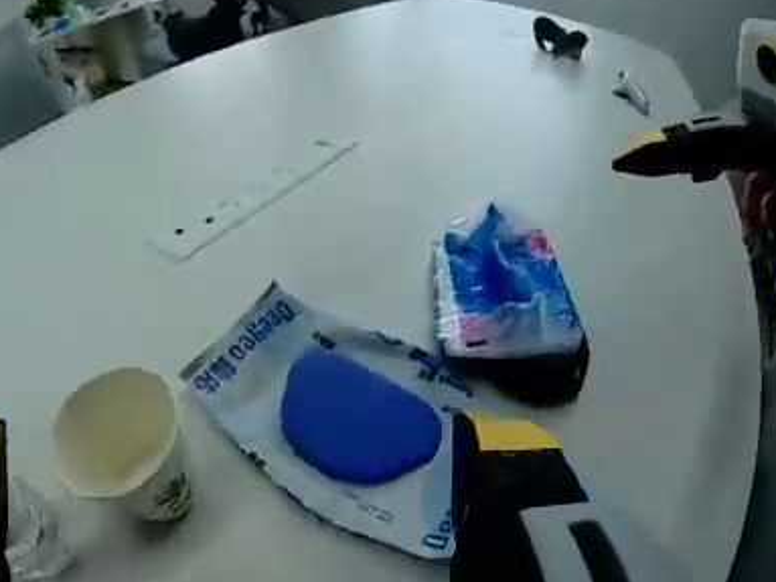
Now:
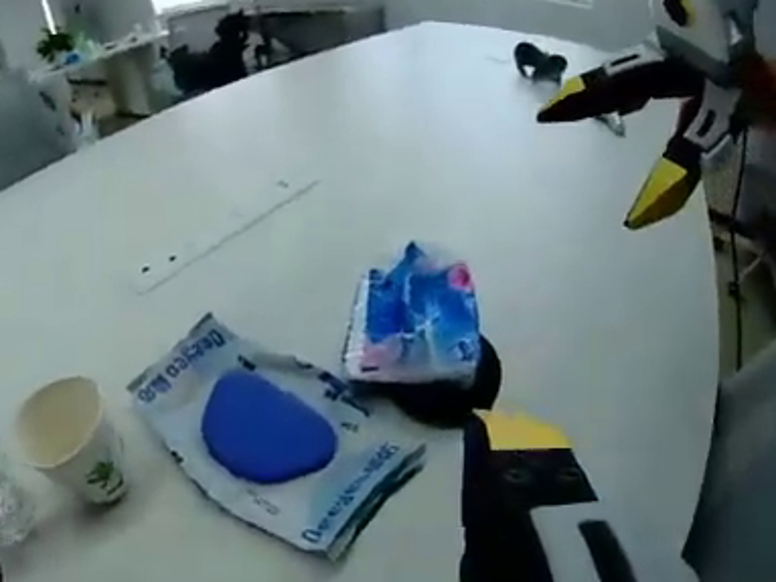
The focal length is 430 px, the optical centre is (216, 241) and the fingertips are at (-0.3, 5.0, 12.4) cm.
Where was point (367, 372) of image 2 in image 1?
[474, 347]
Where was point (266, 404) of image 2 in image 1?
[356, 389]
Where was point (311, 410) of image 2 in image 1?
[408, 394]
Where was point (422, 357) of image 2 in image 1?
[533, 329]
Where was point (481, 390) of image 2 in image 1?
[575, 364]
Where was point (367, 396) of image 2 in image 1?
[465, 375]
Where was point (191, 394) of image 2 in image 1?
[262, 380]
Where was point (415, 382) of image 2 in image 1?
[525, 357]
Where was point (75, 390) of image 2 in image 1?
[141, 387]
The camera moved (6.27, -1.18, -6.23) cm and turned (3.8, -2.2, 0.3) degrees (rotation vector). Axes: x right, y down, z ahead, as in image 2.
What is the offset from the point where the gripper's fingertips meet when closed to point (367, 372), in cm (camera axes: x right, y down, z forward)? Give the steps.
Same point in image 1: (474, 347)
Lens distortion: too large to triangulate
Estimated depth ≈ 28.0 cm
Right of the camera ≈ 10.7 cm
Down from the camera ≈ 9.2 cm
Offset = (right, down, depth) - fingertips = (10.7, 9.2, 28.0) - (-0.3, 5.0, 12.4) = (11.0, 4.2, 15.6) cm
Would closing now pinch that exact spot? no
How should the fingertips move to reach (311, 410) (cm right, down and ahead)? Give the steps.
Same point in image 1: (408, 394)
Lens distortion: too large to triangulate
Estimated depth ≈ 29.3 cm
Right of the camera ≈ 6.9 cm
Down from the camera ≈ 12.4 cm
Offset = (right, down, depth) - fingertips = (6.9, 12.4, 29.3) - (-0.3, 5.0, 12.4) = (7.2, 7.4, 16.9) cm
Would closing now pinch that exact spot? no
